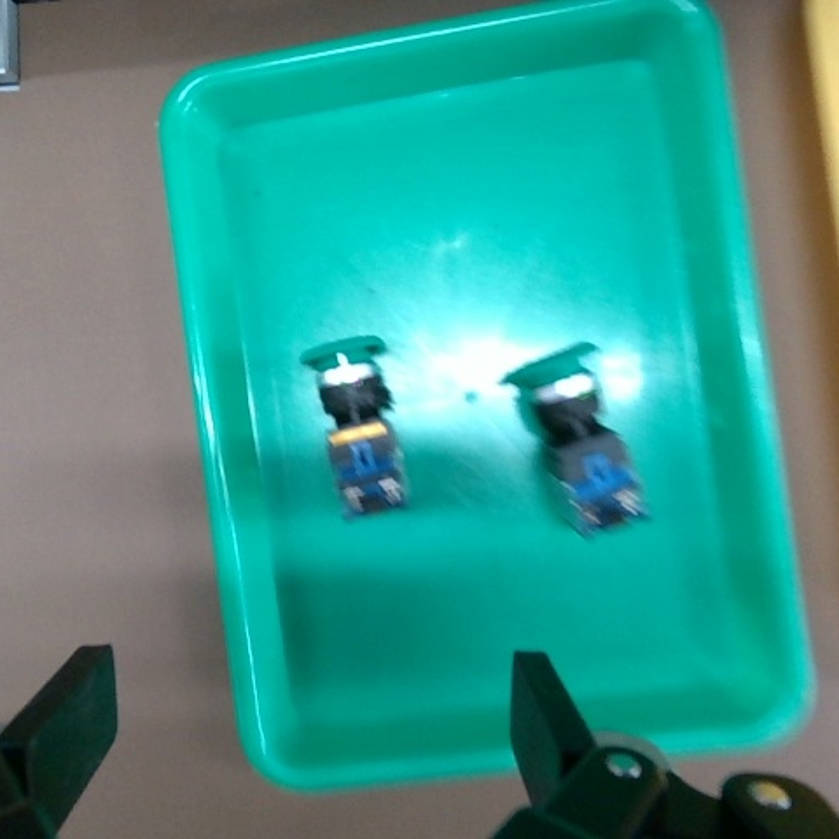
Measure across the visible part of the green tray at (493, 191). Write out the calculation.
Real span ≈ 24.8 cm
Opposite edges: (202, 436), (765, 358)
Span in pixels = sqrt((765 - 202)^2 + (436 - 358)^2) = 568 px
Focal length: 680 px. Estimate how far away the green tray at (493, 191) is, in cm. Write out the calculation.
Depth = focal length * real span / span in pixels = 680 * 24.8 / 568 = 29.7 cm
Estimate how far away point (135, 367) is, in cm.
33.4
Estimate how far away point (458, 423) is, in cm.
32.3
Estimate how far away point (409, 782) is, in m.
0.325
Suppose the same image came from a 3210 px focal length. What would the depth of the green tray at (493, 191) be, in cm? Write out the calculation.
Depth = focal length * real span / span in pixels = 3210 * 24.8 / 568 = 140.2 cm
